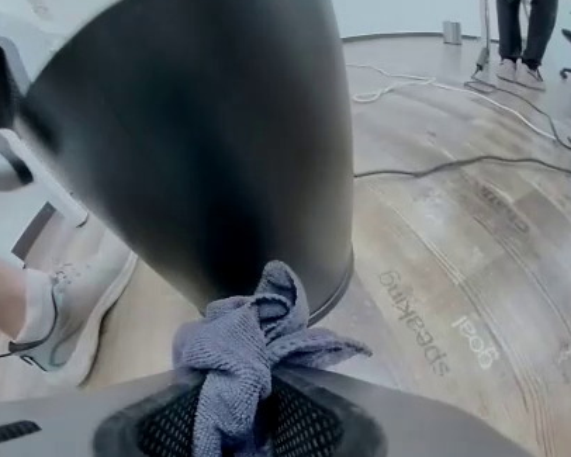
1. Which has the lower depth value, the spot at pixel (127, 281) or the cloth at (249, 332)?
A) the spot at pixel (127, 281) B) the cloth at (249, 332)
B
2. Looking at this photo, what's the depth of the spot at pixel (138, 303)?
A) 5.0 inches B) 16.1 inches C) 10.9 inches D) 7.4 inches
C
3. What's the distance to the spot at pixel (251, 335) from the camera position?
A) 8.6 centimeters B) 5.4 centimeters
A
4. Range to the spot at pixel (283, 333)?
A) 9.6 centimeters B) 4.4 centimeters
A
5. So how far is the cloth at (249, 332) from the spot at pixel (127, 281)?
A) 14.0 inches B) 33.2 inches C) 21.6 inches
A
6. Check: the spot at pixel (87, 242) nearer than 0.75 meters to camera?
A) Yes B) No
A
